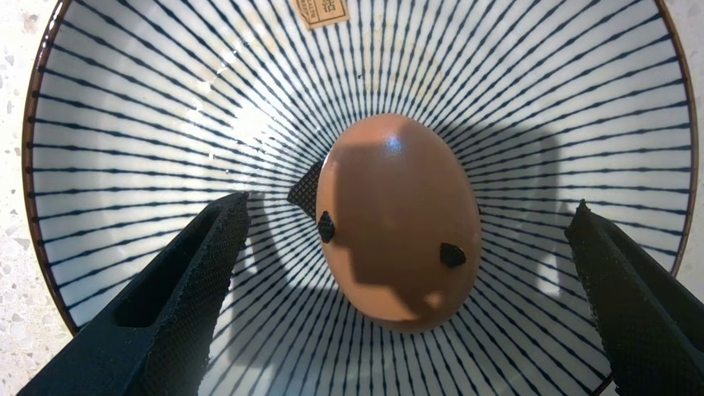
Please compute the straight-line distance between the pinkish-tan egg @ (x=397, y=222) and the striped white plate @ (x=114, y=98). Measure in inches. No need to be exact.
3 in
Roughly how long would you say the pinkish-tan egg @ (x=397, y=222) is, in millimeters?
57 mm
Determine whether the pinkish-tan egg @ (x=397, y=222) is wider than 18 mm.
yep
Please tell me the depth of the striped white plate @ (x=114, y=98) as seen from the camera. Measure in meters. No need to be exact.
0.11 m
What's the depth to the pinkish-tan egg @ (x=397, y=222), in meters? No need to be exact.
0.10 m
